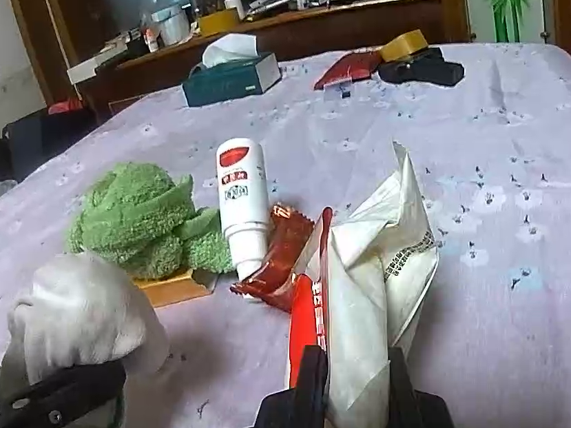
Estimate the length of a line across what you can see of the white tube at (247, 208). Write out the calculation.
Physical size ≈ 3.0 cm
Edge pixels: (220, 211), (270, 206)
Size in the image = √((270 − 220)² + (211 − 206)²) = 50 px
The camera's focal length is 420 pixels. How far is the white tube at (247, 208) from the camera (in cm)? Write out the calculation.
Distance = focal length × physical size ÷ size in the image = 420 × 3.0 ÷ 50 = 25.2 cm
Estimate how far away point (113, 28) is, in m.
1.239
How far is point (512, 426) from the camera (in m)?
0.146
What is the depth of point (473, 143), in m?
0.347
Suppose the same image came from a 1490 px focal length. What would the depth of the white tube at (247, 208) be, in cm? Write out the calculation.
Distance = focal length × physical size ÷ size in the image = 1490 × 3.0 ÷ 50 = 89.4 cm
